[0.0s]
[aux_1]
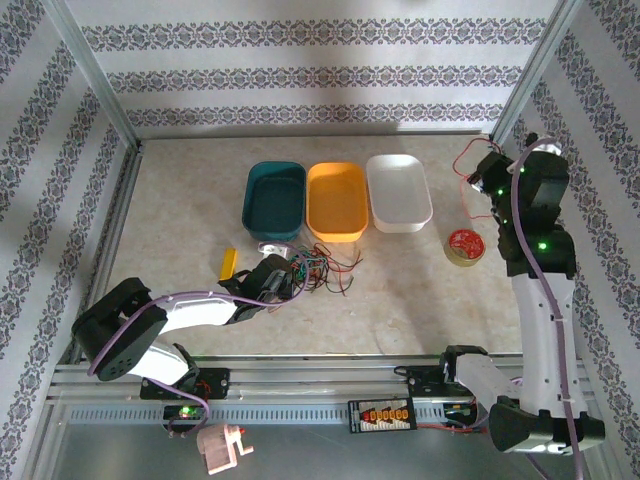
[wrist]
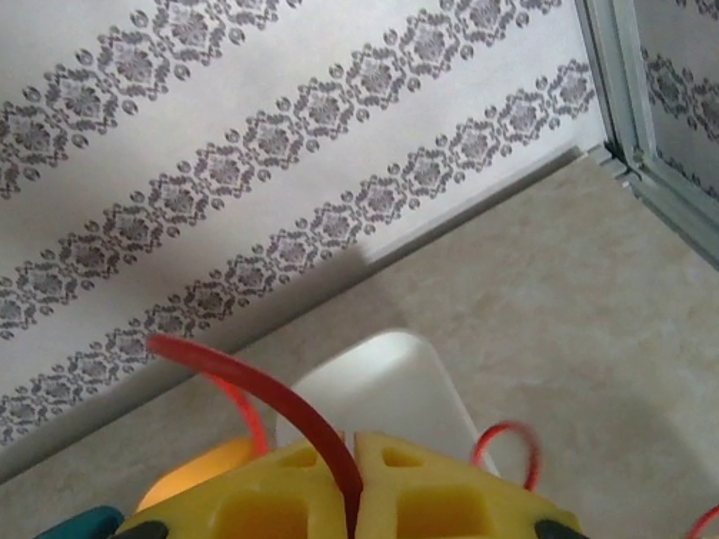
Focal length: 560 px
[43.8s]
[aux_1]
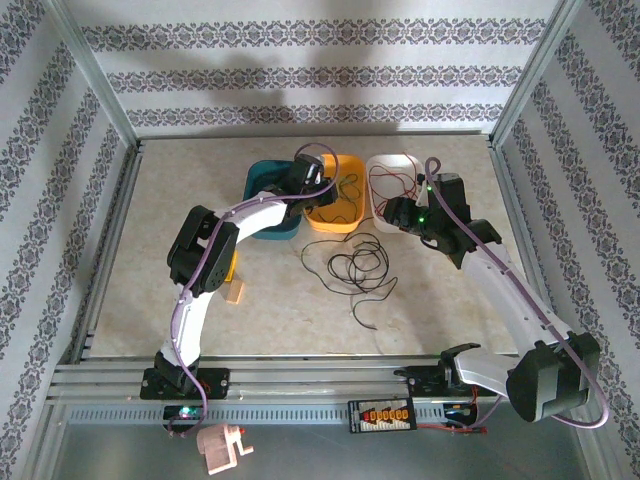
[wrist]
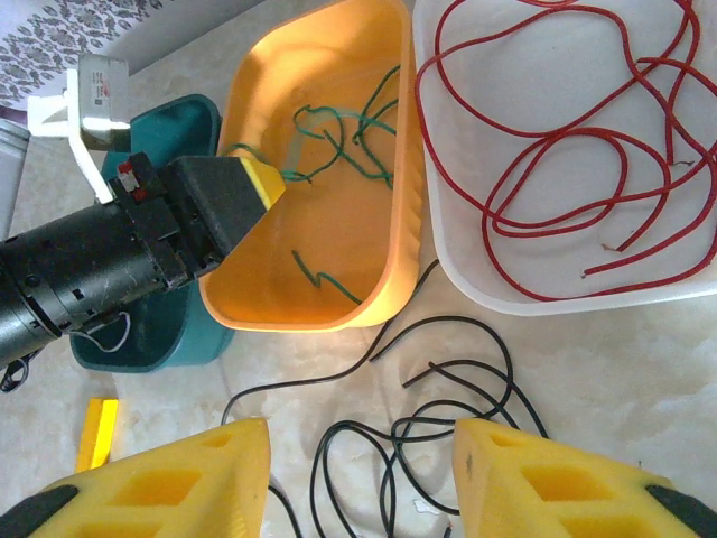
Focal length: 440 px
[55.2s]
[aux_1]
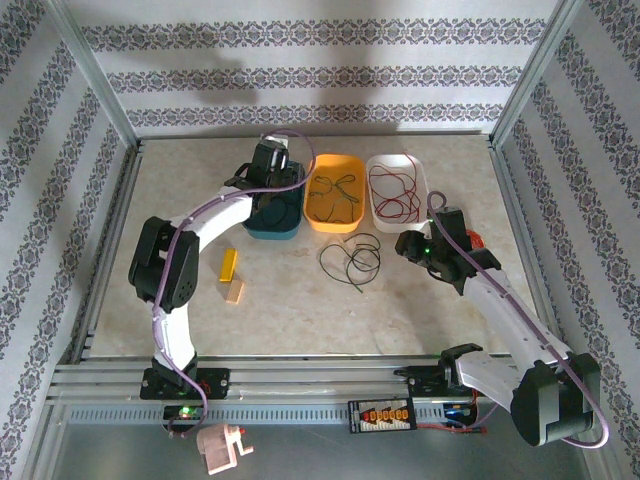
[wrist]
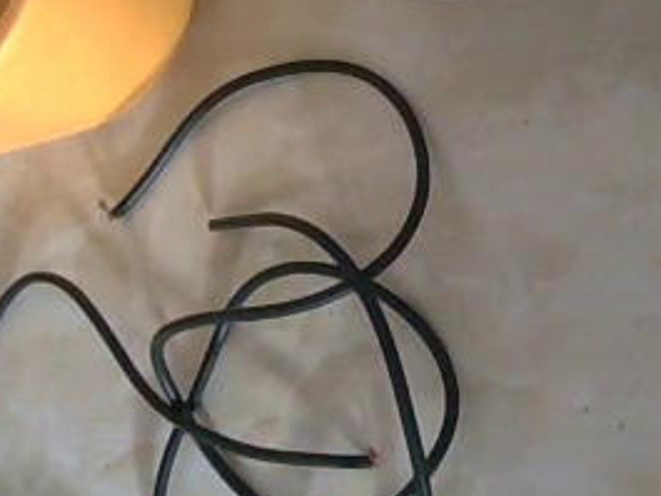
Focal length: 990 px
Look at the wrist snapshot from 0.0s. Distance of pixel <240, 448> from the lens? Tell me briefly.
I'd estimate 54.2 cm.
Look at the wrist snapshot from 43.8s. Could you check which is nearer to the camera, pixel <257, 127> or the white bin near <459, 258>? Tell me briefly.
That's the white bin near <459, 258>.
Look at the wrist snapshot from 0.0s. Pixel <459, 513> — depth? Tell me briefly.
7.2 cm from the camera.
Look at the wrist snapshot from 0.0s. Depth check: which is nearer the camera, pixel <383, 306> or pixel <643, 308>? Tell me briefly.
Pixel <643, 308> is closer to the camera.
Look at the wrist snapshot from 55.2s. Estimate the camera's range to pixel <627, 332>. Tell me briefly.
That's 20.6 cm.
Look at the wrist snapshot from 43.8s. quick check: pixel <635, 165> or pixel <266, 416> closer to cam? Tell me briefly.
Pixel <635, 165> sits closer.
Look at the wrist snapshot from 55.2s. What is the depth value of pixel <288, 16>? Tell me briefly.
Looks like 25.7 cm.
